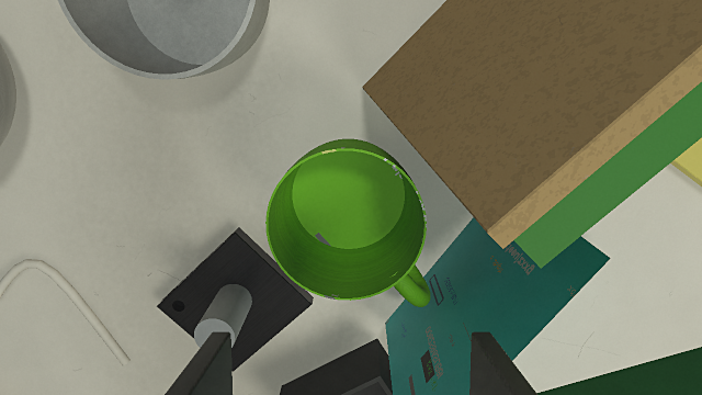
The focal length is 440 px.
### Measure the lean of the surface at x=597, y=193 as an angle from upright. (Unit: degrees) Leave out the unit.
90

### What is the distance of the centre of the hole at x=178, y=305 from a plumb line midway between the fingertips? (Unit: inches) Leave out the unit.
5

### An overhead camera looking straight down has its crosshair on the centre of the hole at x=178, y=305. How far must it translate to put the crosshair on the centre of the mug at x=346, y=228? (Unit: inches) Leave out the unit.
5

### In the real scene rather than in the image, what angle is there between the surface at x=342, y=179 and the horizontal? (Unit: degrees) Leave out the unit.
0

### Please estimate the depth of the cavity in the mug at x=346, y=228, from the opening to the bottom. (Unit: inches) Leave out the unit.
2

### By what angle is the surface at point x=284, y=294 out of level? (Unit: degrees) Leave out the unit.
0

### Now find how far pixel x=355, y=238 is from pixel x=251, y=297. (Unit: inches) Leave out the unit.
3

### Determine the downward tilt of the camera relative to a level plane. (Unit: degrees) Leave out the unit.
74

